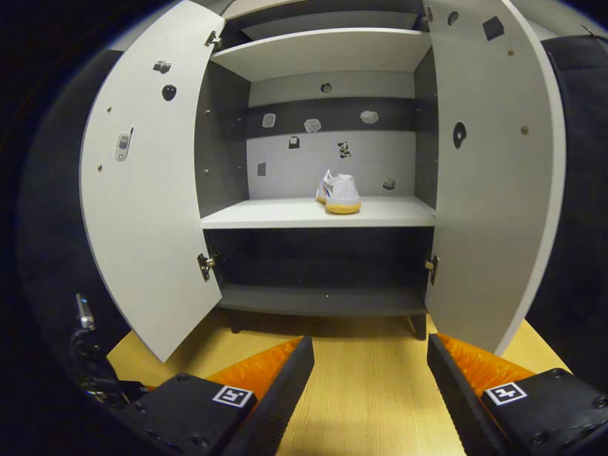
est. distance the surface at (208, 132) to the surface at (470, 365): 610 mm
far object the surface at (208, 132) vs the surface at (470, 365): the surface at (208, 132)
the surface at (190, 318) z distance from camera: 408 mm
the surface at (222, 123) / the surface at (539, 221) distance: 656 mm
distance camera to the surface at (373, 74): 528 mm
